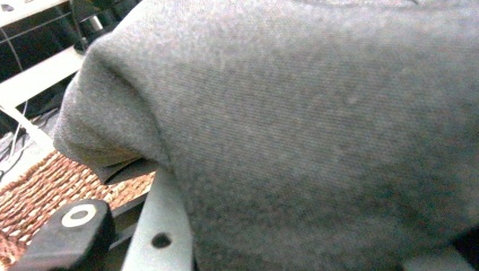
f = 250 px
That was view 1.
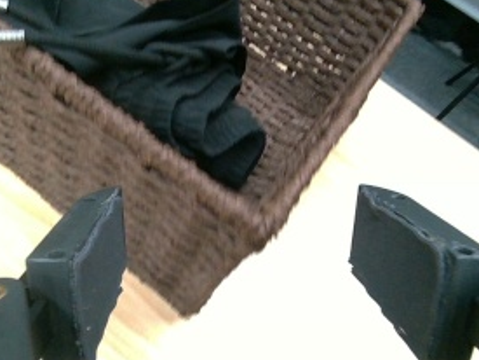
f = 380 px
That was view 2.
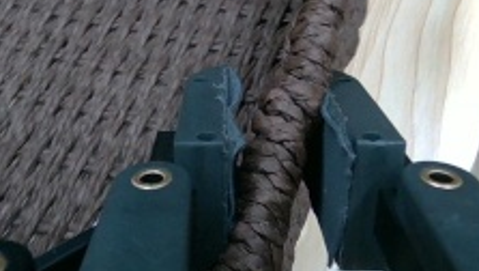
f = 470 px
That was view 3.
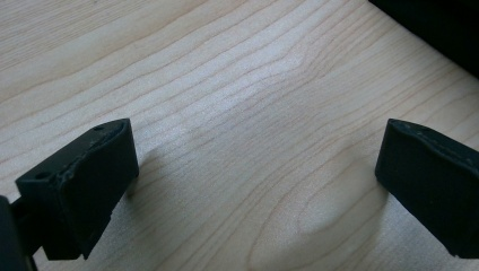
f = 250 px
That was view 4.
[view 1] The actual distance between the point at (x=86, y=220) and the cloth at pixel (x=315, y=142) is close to 0.066 metres.
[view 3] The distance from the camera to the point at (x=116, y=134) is 0.184 metres.
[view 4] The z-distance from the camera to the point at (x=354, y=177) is 0.097 metres.
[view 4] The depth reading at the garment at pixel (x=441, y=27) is 0.115 metres.
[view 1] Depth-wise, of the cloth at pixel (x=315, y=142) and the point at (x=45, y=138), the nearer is the cloth at pixel (x=315, y=142).
